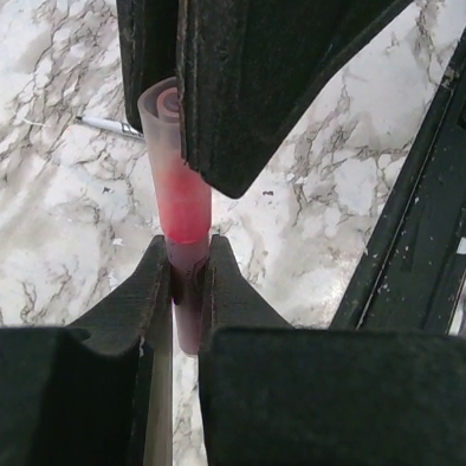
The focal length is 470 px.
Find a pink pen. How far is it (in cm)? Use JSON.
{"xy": [183, 194], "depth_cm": 10.6}
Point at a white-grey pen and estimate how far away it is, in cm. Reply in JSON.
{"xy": [110, 125], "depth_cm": 40.9}
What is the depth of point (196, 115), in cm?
7.4
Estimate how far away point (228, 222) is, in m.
0.386
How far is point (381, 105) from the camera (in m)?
0.449
